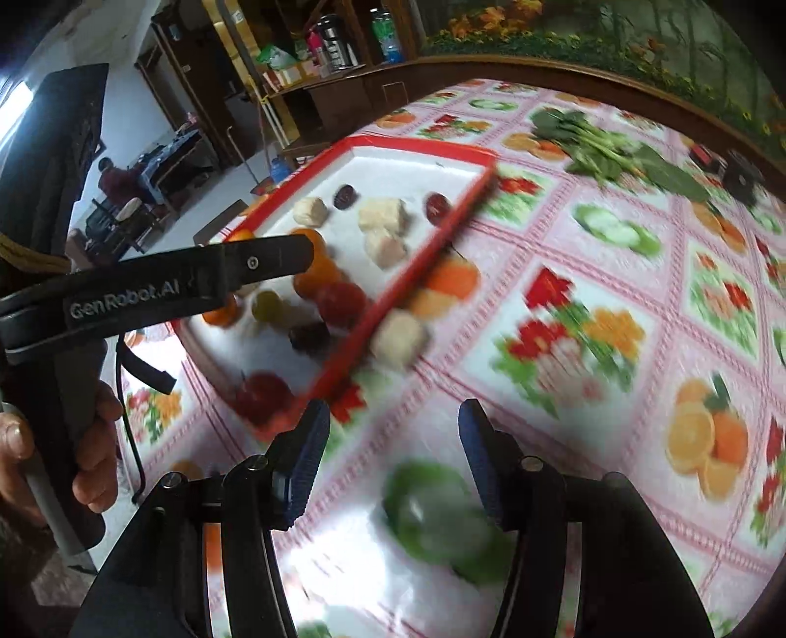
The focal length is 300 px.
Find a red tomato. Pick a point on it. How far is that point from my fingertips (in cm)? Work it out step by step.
Where the fingertips would meet: pixel (393, 410), depth ~ 12.9 cm
Red tomato: pixel (342, 302), depth ~ 18.3 cm
Forward = object depth - fingertip depth = 18.3 - 12.9 = 5.4 cm
Right of the fingertips ~ -3.0 cm
Down from the fingertips ~ -5.2 cm
Straight-line distance = sqrt(forward**2 + right**2 + down**2) = sqrt(5.4**2 + (-3.0)**2 + (-5.2)**2) = 8.1 cm
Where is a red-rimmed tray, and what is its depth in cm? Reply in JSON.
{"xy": [405, 169], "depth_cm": 29.8}
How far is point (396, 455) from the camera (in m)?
0.15
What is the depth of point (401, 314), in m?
0.17
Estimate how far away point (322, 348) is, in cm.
19.8
